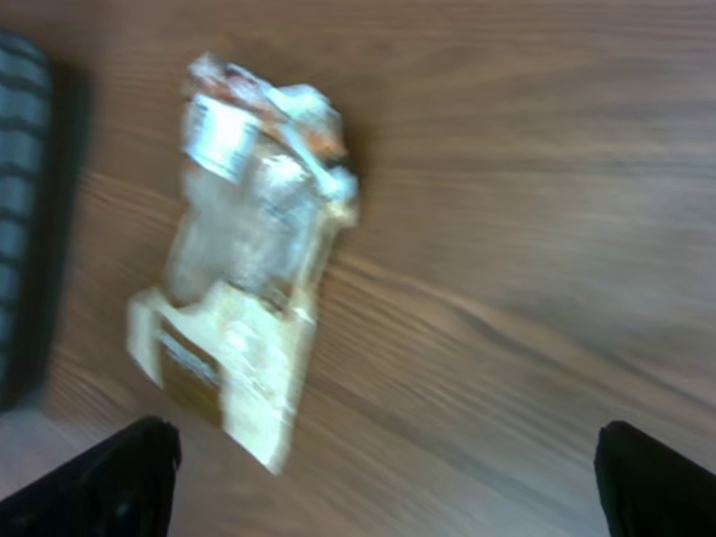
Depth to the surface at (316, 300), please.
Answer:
290 millimetres
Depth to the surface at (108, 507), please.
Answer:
77 millimetres
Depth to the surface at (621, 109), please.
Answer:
196 millimetres
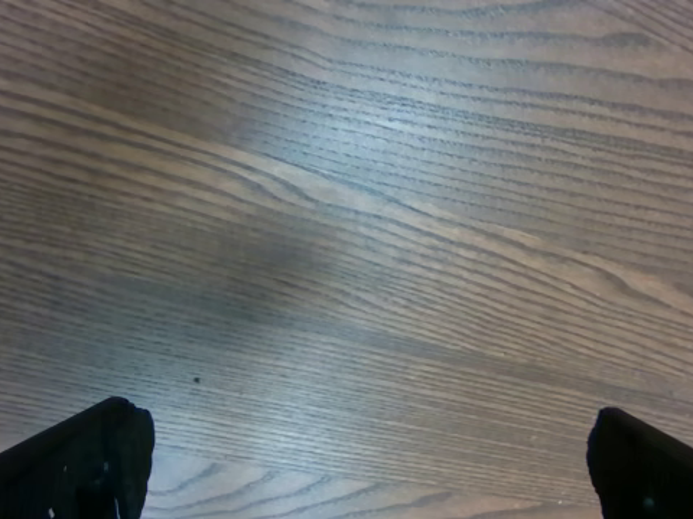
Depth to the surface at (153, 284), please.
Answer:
226 millimetres
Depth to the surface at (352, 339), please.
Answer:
250 millimetres
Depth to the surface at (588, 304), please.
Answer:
271 millimetres
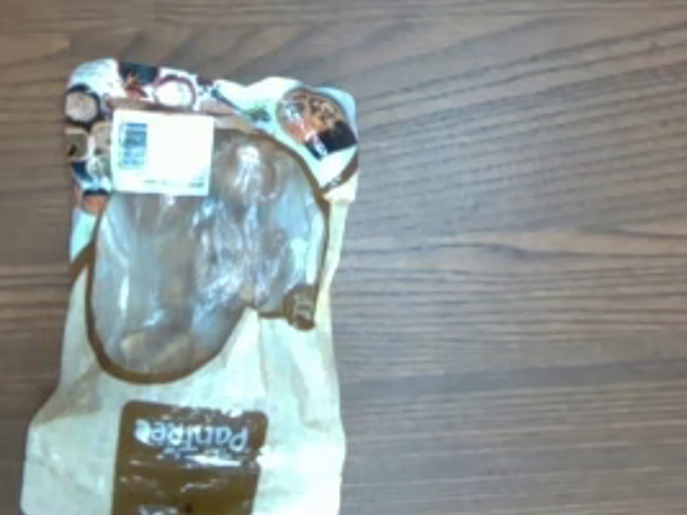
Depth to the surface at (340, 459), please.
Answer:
435 millimetres
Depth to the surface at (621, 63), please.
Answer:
465 millimetres
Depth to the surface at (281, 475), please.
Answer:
422 millimetres
